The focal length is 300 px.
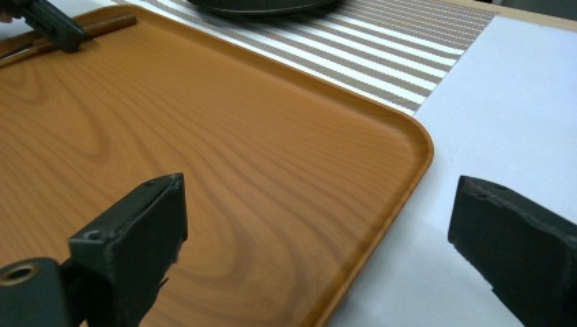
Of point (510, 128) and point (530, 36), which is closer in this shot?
point (510, 128)

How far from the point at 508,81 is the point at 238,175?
0.231m

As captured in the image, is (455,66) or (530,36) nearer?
(455,66)

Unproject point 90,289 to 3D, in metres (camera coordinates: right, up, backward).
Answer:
(-0.039, -0.025, -0.059)

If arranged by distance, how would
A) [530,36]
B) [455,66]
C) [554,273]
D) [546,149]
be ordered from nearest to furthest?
[554,273] → [546,149] → [455,66] → [530,36]

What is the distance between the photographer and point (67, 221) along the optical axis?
0.161 meters

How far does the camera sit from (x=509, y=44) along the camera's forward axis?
11.01 inches

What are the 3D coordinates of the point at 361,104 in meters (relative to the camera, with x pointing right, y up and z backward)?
(0.052, 0.042, -0.209)

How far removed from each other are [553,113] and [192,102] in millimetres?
265

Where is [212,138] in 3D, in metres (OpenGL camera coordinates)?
(-0.050, 0.018, -0.200)

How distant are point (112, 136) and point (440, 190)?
0.707 feet

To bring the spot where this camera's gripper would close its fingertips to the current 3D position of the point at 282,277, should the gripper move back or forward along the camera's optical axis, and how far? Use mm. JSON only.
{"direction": "forward", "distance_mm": 24}

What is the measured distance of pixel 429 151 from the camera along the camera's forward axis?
17.4 centimetres

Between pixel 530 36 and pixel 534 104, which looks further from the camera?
pixel 530 36

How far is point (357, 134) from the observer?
0.197 meters

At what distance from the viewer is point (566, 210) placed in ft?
0.520

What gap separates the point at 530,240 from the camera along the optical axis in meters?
0.067

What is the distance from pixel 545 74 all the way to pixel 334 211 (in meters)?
0.231

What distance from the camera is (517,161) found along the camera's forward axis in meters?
0.182

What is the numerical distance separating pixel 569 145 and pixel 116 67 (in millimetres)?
352

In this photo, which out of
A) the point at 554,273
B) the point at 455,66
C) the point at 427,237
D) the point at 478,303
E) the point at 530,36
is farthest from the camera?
the point at 530,36

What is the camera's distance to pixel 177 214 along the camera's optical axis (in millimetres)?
85

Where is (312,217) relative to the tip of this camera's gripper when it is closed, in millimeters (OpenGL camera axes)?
(4, -20, -45)

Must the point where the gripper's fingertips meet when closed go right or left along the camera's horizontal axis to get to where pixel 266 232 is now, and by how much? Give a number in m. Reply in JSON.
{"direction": "left", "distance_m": 0.020}

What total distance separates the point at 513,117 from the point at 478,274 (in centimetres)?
13.3

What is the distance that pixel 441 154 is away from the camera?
188 millimetres

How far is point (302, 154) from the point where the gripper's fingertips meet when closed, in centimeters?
7.6
